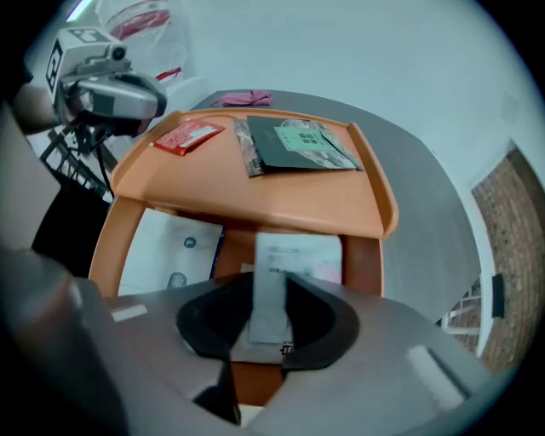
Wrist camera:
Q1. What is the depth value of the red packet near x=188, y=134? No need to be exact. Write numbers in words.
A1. one hundred four millimetres

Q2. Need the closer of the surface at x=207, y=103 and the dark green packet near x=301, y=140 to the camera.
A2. the dark green packet near x=301, y=140

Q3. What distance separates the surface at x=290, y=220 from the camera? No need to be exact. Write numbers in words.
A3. seventy-three millimetres

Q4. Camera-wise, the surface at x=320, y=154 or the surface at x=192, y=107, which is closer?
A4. the surface at x=320, y=154

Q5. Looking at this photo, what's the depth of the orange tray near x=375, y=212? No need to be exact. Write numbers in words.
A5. seventy-six millimetres

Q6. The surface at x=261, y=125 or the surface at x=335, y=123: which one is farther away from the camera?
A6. the surface at x=335, y=123

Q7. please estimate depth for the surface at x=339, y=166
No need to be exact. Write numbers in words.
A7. eighty-five millimetres

